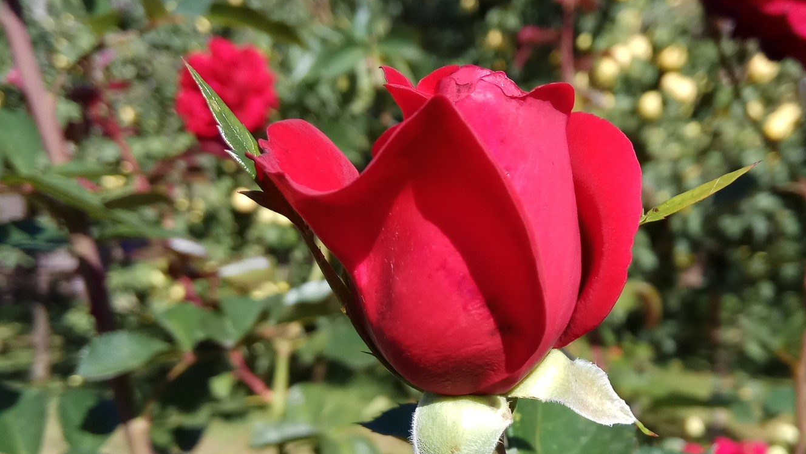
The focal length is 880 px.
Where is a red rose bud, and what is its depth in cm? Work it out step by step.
Pixel: (469, 223)
Edges: (259, 179), (629, 257)
Apparent size = sqrt((629 - 259)^2 + (257 - 179)^2) = 378 px
Actual size ≈ 5.0 cm
Depth = focal length * actual size / apparent size = 880 * 5.0 / 378 = 11.6 cm
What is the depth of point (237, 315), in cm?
27.3
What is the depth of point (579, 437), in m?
0.166
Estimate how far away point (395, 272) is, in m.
0.116
